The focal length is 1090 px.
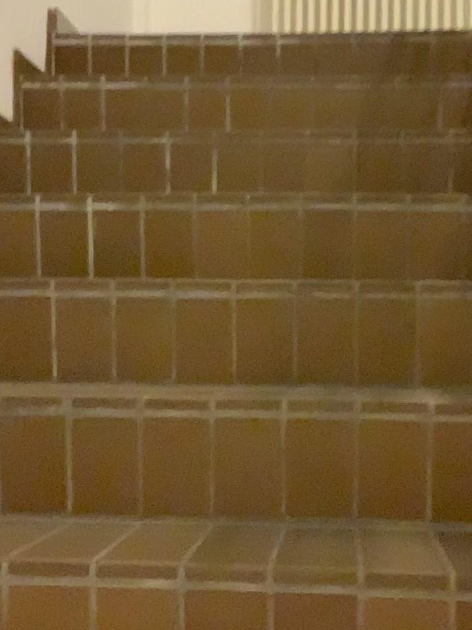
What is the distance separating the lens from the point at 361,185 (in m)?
2.13

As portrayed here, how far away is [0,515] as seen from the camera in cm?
151

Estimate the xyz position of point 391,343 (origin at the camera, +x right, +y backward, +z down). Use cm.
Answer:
(26, -183, 5)

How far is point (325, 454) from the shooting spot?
1.55m

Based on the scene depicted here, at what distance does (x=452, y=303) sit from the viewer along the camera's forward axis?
5.88ft

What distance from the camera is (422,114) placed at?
7.96 feet

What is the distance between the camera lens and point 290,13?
4031 millimetres

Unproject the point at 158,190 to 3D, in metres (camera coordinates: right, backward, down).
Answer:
(-0.15, -2.15, -0.25)

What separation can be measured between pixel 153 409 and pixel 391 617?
1.60 ft

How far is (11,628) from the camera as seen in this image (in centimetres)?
131

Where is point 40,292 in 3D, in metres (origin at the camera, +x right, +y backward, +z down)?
(-0.34, -1.89, -0.04)

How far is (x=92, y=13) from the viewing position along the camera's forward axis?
3.30 meters

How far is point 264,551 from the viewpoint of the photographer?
1.32 m
